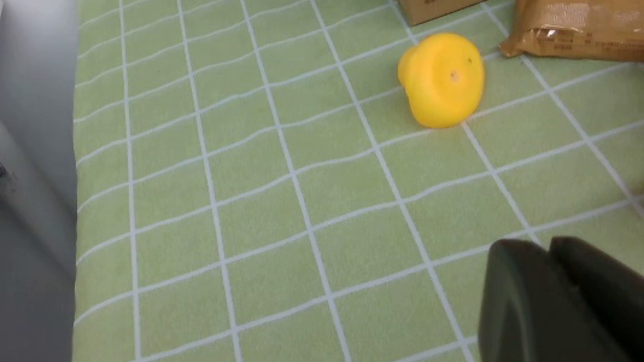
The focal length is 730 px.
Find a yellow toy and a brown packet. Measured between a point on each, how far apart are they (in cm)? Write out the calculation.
Yellow toy: pixel (441, 79), depth ~ 38.3 cm
Brown packet: pixel (584, 9), depth ~ 39.1 cm
Gap in the image plane ~ 8.6 cm
Depth gap = 39.1 - 38.3 = 0.8 cm
Total distance = sqrt(gap in the image plane**2 + depth gap**2) = sqrt(8.6**2 + 0.8**2) = 8.6 cm
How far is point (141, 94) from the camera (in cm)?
50.4
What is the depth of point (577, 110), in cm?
38.0
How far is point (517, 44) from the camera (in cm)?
41.4
